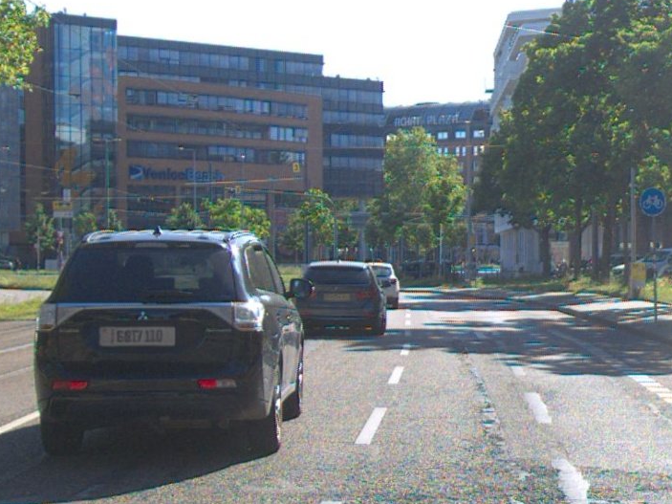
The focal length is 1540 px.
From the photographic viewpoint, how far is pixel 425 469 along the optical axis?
1125cm

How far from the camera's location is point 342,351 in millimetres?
24591

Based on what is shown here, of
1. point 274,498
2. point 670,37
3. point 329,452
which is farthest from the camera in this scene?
point 670,37

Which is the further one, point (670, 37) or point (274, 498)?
point (670, 37)

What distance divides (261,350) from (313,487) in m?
1.08

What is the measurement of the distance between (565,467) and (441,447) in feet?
5.17

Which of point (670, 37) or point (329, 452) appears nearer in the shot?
point (329, 452)

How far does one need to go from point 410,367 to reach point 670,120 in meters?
20.4

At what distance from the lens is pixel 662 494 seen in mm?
10155

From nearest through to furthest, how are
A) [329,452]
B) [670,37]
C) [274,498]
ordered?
[274,498] → [329,452] → [670,37]

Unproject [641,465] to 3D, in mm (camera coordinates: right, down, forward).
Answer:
(2309, 1548, 11538)

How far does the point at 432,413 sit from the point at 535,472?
4.18 m

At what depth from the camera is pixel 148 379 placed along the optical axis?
435 inches

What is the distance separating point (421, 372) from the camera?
66.9 feet

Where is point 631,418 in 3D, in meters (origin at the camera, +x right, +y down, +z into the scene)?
(2.87, 1.55, 14.83)

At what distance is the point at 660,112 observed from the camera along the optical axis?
125 feet

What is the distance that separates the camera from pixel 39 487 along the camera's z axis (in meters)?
10.8

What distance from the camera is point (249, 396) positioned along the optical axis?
436 inches

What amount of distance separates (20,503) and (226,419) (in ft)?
4.94

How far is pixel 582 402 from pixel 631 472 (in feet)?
17.4

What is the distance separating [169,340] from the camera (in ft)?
36.1

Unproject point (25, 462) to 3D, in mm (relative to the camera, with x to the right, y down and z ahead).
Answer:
(-2329, 1524, 12183)
